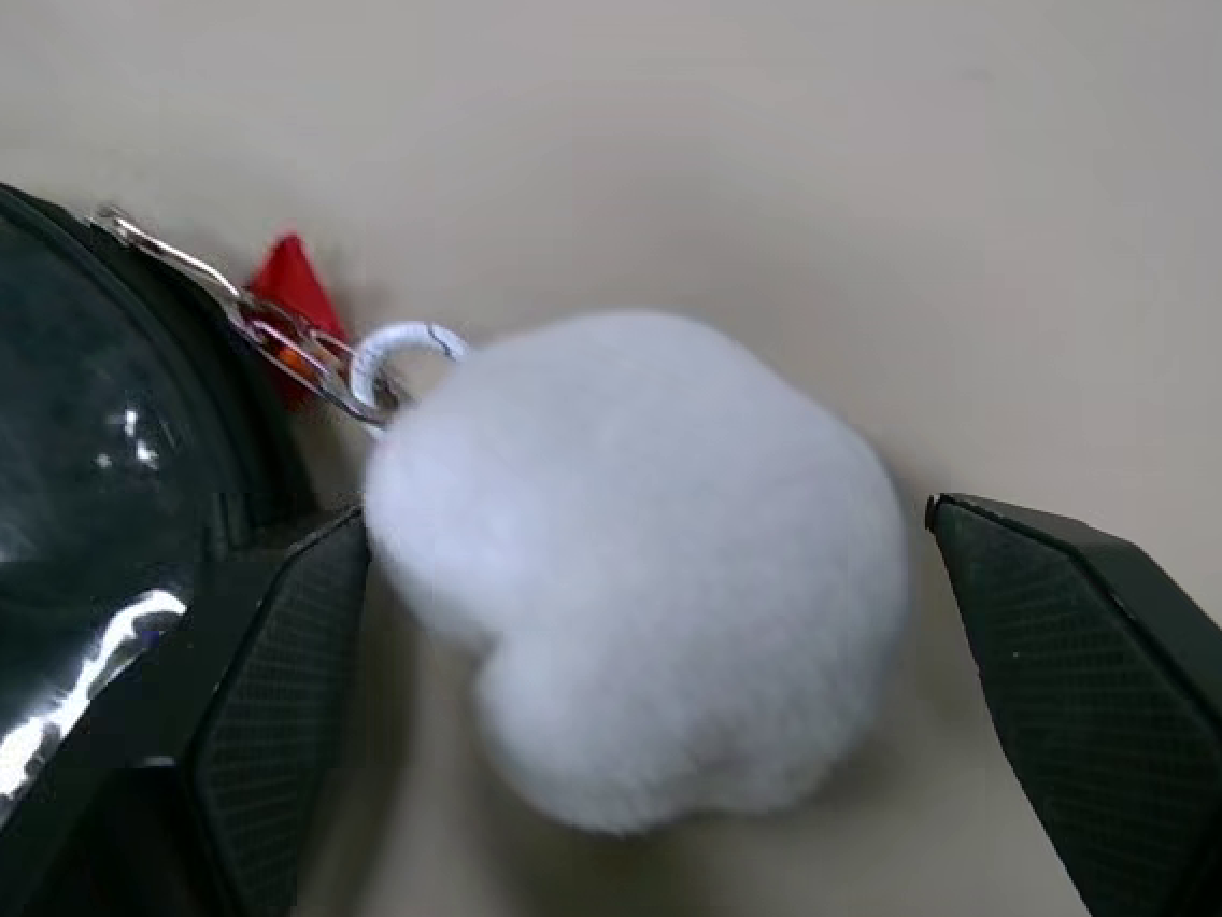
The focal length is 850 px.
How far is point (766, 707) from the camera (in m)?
0.080
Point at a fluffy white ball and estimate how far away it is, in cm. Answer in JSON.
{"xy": [661, 543], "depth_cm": 8.1}
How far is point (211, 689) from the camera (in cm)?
6.3
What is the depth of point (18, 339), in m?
0.114
